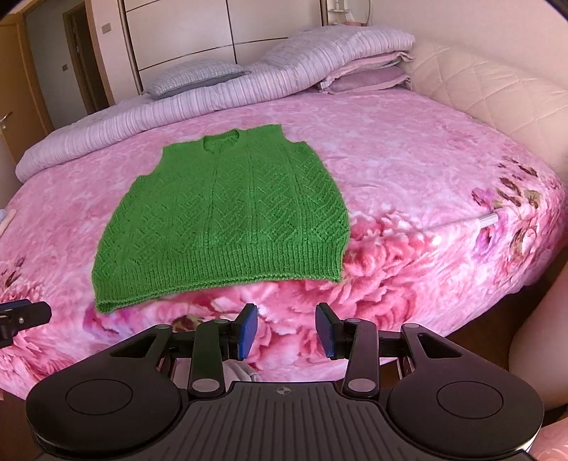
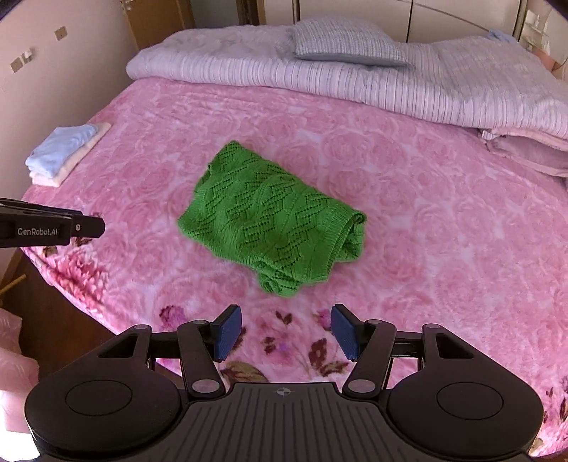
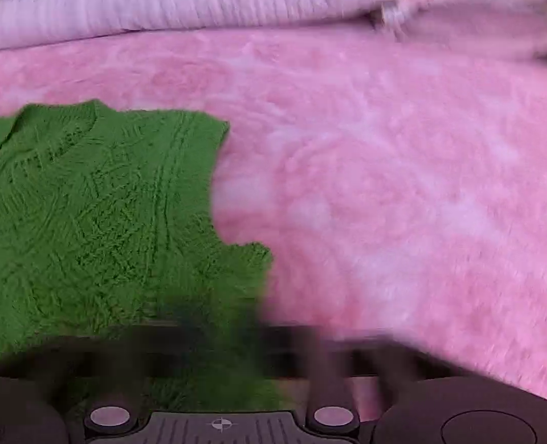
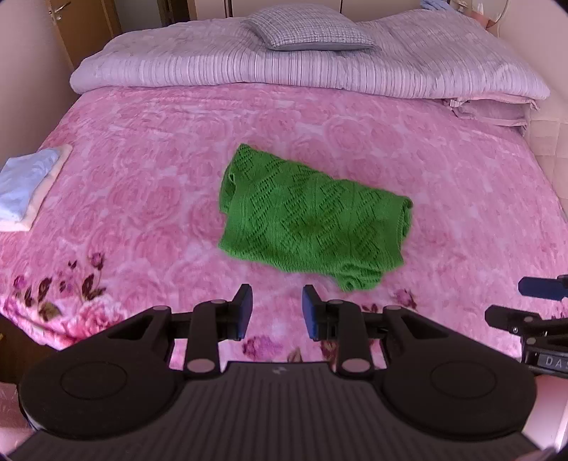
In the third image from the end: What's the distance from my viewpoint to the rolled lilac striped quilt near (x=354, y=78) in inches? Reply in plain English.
The image puts the rolled lilac striped quilt near (x=354, y=78) at a depth of 26.2 inches.
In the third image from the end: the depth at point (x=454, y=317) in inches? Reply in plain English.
Point (x=454, y=317) has a depth from the camera of 15.5 inches.
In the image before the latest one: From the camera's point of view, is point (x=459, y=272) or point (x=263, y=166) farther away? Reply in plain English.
As for point (x=263, y=166) and point (x=459, y=272), the farther away is point (x=263, y=166).
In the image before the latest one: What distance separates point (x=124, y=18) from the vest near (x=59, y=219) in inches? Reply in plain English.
In the real scene, point (x=124, y=18) and the vest near (x=59, y=219) are separated by 18.0 inches, point to point.
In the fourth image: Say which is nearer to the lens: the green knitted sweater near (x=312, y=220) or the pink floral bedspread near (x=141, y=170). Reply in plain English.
Comparing the green knitted sweater near (x=312, y=220) with the pink floral bedspread near (x=141, y=170), the nearer to the camera is the green knitted sweater.
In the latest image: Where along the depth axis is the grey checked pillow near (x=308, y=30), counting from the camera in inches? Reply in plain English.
Seen from the camera, the grey checked pillow near (x=308, y=30) lies at a depth of 27.5 inches.
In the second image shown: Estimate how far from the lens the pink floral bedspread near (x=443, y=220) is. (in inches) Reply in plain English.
The distance between the lens and the pink floral bedspread near (x=443, y=220) is 20.0 inches.
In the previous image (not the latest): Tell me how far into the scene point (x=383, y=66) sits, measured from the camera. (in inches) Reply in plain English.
Point (x=383, y=66) lies at roughly 18.3 inches from the camera.
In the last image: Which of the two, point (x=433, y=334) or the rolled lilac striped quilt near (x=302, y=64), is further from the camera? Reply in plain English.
Comparing how far point (x=433, y=334) and the rolled lilac striped quilt near (x=302, y=64) are from the camera, the farther is the rolled lilac striped quilt near (x=302, y=64).
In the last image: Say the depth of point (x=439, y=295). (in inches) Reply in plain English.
The distance between the lens and point (x=439, y=295) is 17.5 inches.
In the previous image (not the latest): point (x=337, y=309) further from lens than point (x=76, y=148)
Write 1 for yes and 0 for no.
0
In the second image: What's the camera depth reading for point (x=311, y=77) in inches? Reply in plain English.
The camera's distance to point (x=311, y=77) comes out to 27.8 inches.
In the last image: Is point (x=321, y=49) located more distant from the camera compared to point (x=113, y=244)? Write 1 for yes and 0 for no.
1
